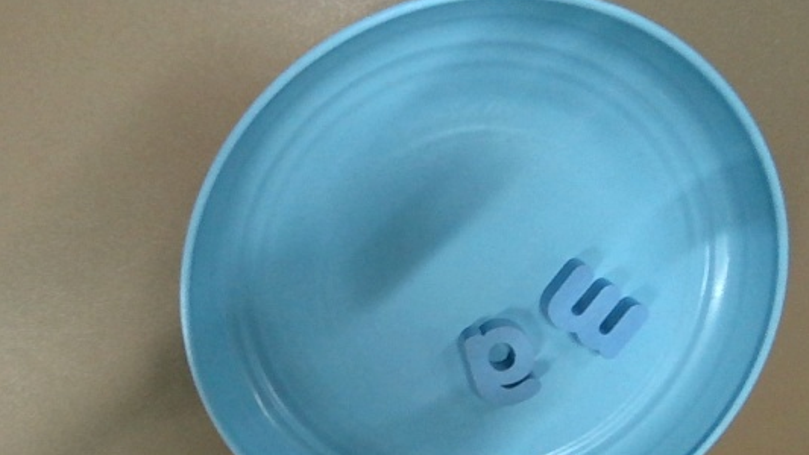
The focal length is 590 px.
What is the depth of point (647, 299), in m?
0.215
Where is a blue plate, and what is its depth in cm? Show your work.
Position in the image: (252, 357)
Opposite edges: (194, 383), (771, 161)
Size in pixels = √((771 - 194)² + (383 - 161)²) = 618 px
Actual size ≈ 19.5 cm
Distance from the camera = focal length × actual size / size in pixels = 590 × 19.5 / 618 = 18.6 cm
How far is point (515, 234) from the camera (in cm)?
20.5
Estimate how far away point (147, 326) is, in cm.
20.7
